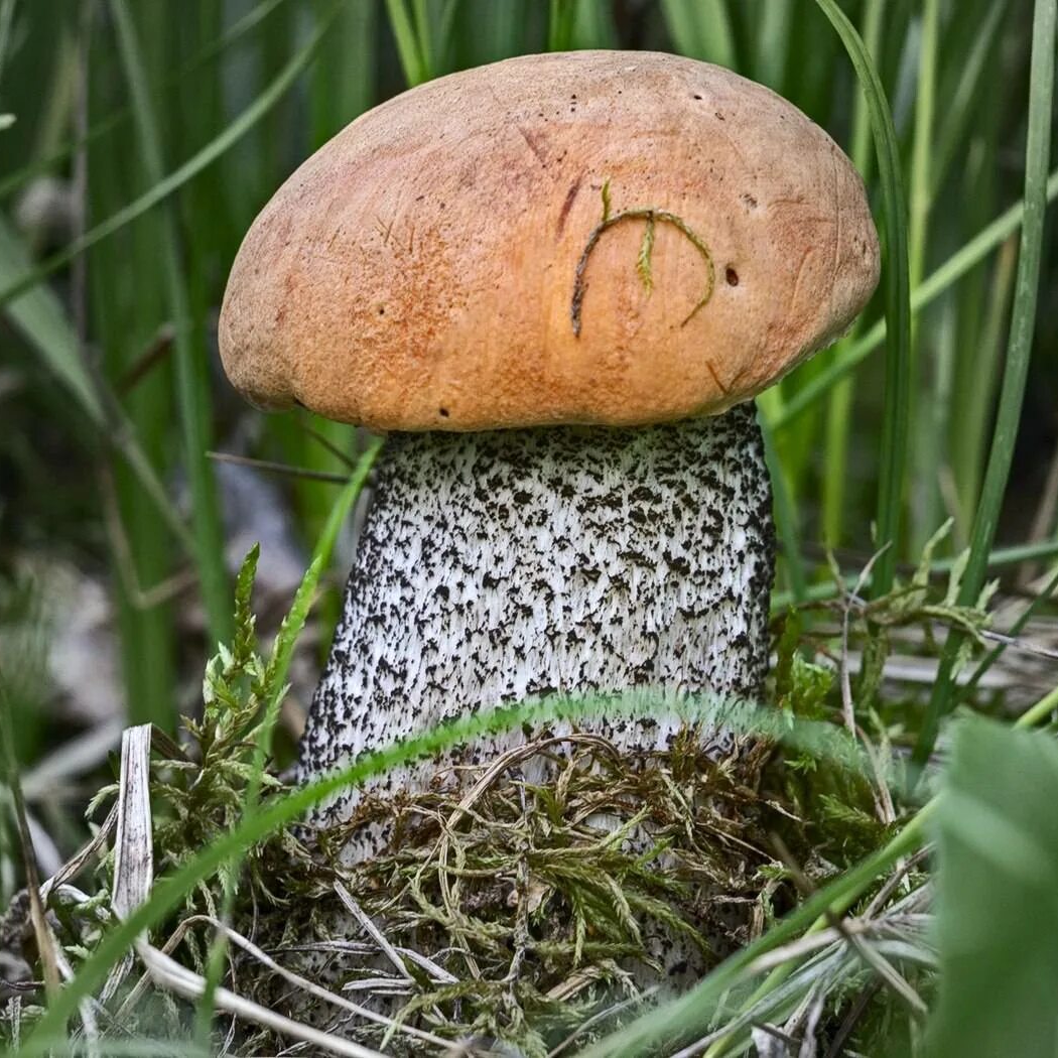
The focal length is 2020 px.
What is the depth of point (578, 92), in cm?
30.6
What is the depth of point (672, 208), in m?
0.292
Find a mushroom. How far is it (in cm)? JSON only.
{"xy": [552, 378], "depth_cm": 28.8}
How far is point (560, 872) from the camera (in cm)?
31.1
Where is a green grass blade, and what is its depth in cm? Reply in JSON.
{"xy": [387, 762], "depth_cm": 25.1}
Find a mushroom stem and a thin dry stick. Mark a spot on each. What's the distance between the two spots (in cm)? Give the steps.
Mushroom stem: at (549, 581), depth ≈ 32.1 cm
Thin dry stick: at (1, 700), depth ≈ 30.4 cm
Offset in the image plane ≈ 8.5 cm
Depth offset = 32.1 - 30.4 = 1.7 cm
Total distance = √(offset in the image plane² + depth offset²) = √(8.5² + 1.7²) = 8.7 cm
